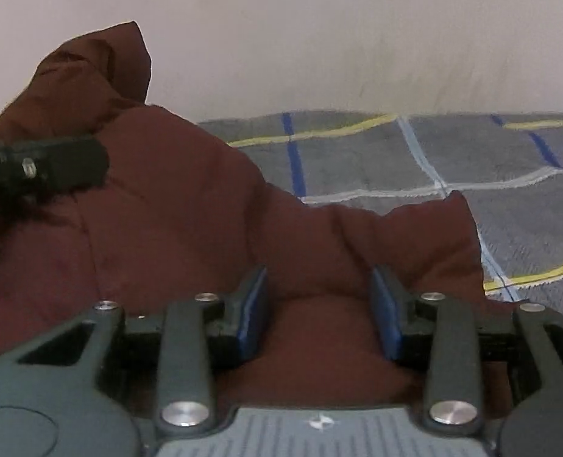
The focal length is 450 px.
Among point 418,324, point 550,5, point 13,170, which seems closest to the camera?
point 418,324

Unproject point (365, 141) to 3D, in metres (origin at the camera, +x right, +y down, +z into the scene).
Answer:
(0.078, -0.080, 0.413)

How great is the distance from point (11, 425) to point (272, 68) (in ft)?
1.755

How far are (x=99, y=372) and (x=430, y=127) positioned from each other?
411 millimetres

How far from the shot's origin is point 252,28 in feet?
1.684

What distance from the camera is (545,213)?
0.283 m

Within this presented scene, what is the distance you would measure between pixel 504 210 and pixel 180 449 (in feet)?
0.967

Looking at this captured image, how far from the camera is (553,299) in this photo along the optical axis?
0.211m

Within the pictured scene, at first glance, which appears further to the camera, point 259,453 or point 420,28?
point 420,28

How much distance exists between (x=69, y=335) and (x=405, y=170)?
1.052 feet

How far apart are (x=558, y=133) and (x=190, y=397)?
1.447 feet

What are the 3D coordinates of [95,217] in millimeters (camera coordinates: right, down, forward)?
(-67, -3, 154)

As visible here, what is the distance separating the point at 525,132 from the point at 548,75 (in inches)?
8.76

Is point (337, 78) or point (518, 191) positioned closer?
point (518, 191)

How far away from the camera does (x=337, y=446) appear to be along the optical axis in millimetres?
55

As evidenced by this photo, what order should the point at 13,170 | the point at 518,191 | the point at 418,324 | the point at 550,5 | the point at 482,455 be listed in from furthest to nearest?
1. the point at 550,5
2. the point at 518,191
3. the point at 13,170
4. the point at 418,324
5. the point at 482,455

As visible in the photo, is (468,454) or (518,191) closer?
(468,454)

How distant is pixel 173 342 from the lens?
0.082 m

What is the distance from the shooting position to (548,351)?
7.1 centimetres

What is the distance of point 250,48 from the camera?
0.526 metres

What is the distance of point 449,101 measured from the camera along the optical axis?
55.8 cm

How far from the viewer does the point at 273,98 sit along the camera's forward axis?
559 mm

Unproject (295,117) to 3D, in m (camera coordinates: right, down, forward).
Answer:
(0.014, -0.119, 0.482)
